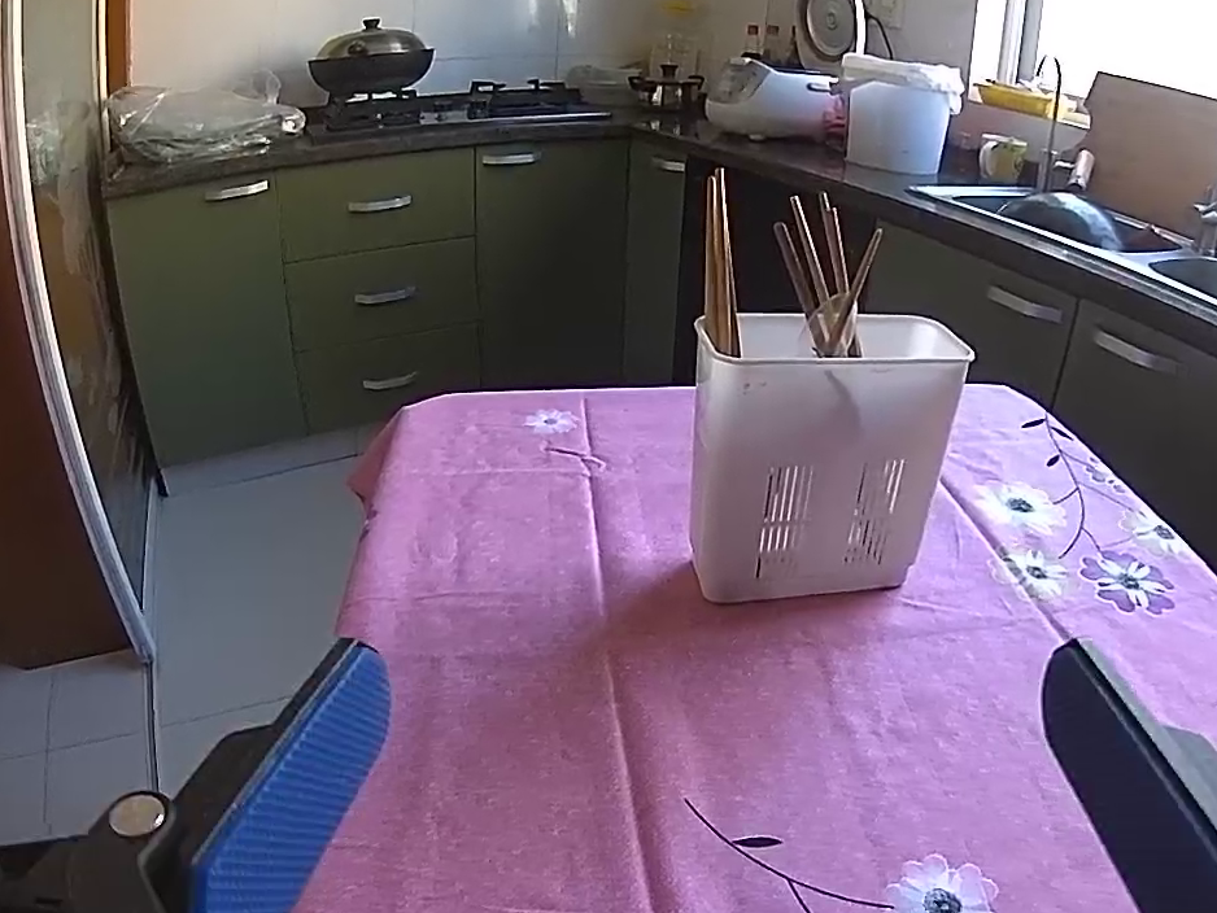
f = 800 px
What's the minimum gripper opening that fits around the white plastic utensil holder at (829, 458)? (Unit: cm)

around 14.0 cm

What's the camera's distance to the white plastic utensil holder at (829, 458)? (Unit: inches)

around 16.6 in

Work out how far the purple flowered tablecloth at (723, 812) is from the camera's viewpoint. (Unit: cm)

around 33.3 cm

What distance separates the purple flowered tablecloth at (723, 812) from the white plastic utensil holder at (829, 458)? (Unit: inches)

around 7.5 in

